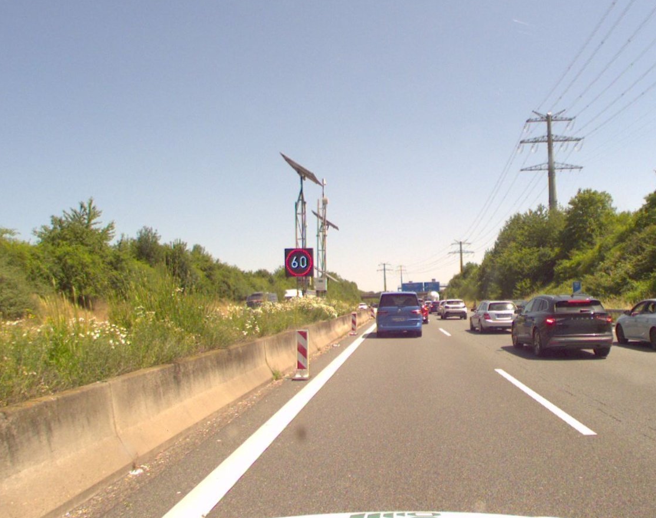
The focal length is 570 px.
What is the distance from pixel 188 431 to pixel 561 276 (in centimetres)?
6081

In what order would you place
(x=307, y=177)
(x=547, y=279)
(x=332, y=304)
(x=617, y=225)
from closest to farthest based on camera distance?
(x=307, y=177), (x=332, y=304), (x=617, y=225), (x=547, y=279)

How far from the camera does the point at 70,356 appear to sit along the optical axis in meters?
5.67

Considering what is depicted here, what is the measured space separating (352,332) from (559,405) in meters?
18.3

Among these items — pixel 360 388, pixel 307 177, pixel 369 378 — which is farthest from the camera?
pixel 307 177

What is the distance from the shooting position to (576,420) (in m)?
6.56

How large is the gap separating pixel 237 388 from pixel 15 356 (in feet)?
14.9

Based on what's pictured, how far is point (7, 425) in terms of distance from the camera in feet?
13.4

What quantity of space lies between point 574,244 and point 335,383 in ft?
206

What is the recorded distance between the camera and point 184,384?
7175 mm

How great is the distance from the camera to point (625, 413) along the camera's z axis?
687cm

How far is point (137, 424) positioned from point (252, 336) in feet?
17.6

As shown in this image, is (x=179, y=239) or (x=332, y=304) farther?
(x=179, y=239)

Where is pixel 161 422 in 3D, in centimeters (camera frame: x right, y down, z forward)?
(-175, 175, 629)

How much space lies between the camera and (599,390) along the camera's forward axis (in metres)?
8.59

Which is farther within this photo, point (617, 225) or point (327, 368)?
point (617, 225)

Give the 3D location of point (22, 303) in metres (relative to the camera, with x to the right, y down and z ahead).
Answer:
(-20.10, 3.09, 40.53)

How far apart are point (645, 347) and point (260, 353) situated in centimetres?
1152

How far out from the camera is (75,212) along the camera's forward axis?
5701 centimetres

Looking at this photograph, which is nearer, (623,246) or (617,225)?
(623,246)

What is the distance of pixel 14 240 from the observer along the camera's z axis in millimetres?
45355

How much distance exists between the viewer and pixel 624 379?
966cm

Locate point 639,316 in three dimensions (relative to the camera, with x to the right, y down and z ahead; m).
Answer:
(9.28, 1.69, 15.93)
